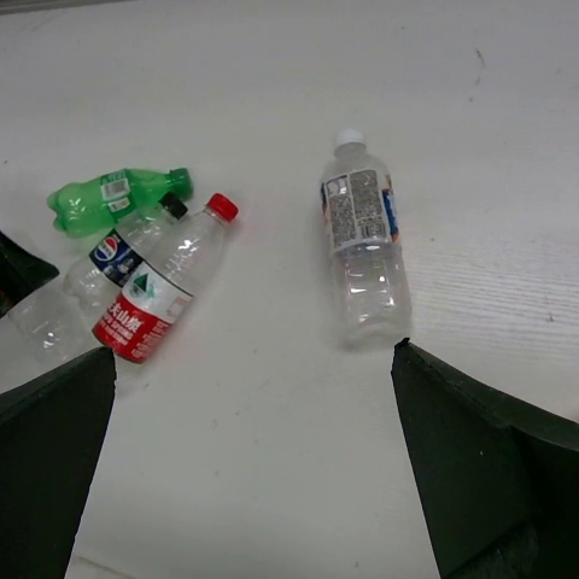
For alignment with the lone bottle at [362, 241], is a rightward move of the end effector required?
yes
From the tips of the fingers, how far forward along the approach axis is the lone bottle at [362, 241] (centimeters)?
21.2 cm
